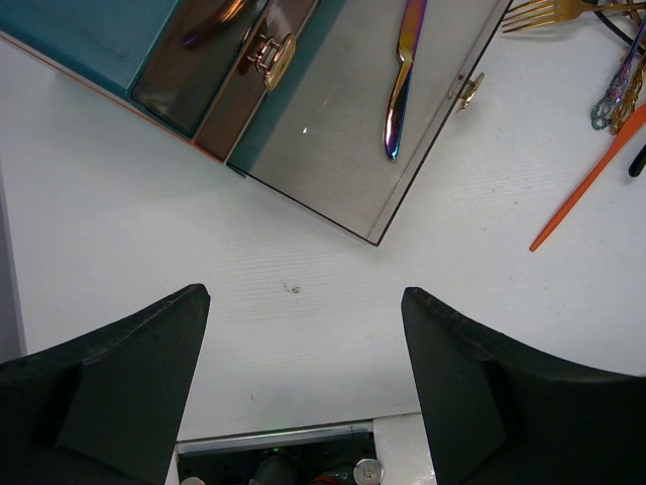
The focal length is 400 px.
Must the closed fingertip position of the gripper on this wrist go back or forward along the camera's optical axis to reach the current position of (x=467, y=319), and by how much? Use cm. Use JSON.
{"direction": "back", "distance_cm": 4.3}

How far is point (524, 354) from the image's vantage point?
0.083m

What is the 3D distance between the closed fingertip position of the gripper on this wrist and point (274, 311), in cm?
25.2

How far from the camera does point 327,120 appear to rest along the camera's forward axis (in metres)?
0.391

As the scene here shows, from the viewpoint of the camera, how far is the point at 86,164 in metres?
0.401

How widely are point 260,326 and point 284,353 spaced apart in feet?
0.115

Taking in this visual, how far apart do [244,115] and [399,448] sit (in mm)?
340

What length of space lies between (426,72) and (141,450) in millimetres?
397

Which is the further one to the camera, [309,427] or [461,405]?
[309,427]

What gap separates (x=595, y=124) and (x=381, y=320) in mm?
284

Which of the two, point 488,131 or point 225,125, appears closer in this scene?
point 225,125

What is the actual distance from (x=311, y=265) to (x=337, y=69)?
19.6 cm

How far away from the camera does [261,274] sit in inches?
15.52

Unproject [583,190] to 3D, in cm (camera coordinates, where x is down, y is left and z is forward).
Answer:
(-5.7, -25.9, 38.1)

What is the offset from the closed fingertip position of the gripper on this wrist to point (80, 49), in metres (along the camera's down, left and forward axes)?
(-0.099, 0.093, 0.011)

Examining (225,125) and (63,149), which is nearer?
(225,125)

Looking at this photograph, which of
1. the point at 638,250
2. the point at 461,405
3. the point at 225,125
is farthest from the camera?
the point at 638,250

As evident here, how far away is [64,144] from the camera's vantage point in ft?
1.320

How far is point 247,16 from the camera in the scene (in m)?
0.226

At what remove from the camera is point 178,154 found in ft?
1.304

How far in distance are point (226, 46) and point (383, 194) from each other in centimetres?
21.2

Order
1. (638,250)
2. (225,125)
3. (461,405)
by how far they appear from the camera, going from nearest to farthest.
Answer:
(461,405) < (225,125) < (638,250)

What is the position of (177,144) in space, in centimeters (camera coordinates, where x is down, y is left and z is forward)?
(-10.5, 14.4, 39.8)

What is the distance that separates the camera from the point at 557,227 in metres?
0.384

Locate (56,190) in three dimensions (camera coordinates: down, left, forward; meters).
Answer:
(-0.060, 0.271, 0.403)

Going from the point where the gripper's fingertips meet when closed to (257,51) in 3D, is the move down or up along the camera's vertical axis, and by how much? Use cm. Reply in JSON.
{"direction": "up", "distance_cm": 14.9}

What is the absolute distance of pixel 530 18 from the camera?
0.381 m
